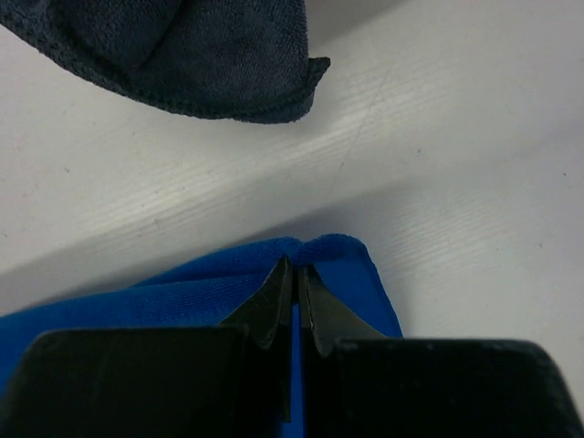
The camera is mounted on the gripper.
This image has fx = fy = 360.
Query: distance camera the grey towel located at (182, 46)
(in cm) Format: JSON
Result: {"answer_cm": 12.5}
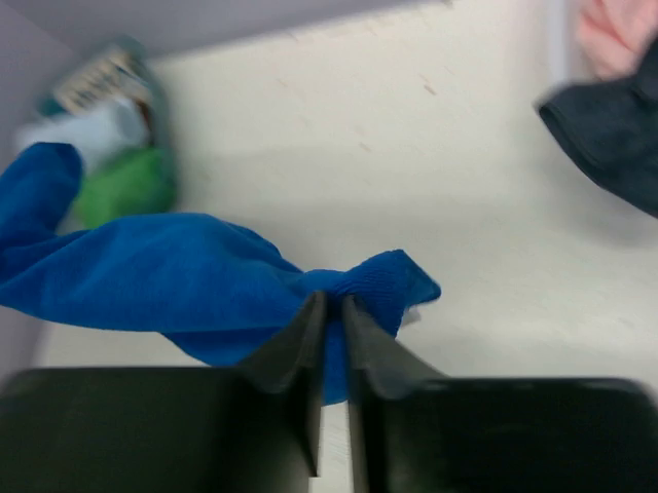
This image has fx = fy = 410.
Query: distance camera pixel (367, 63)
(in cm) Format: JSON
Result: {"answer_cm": 55.3}
